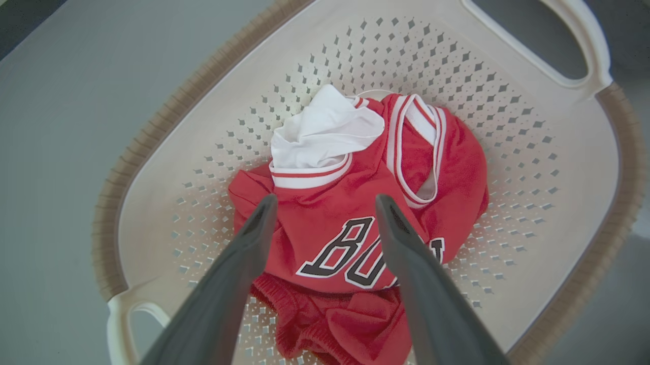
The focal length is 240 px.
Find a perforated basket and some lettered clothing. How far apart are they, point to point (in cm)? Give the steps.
Perforated basket: pixel (457, 76), depth ~ 20.4 cm
Lettered clothing: pixel (457, 183), depth ~ 22.2 cm
Difference in the image plane ~ 9.1 cm
Depth difference = 22.2 - 20.4 = 1.8 cm
Straight-line distance = sqrt(difference in the image plane**2 + depth difference**2) = sqrt(9.1**2 + 1.8**2) = 9.3 cm
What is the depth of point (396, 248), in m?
0.083
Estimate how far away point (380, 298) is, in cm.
18.9
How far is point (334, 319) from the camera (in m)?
0.182
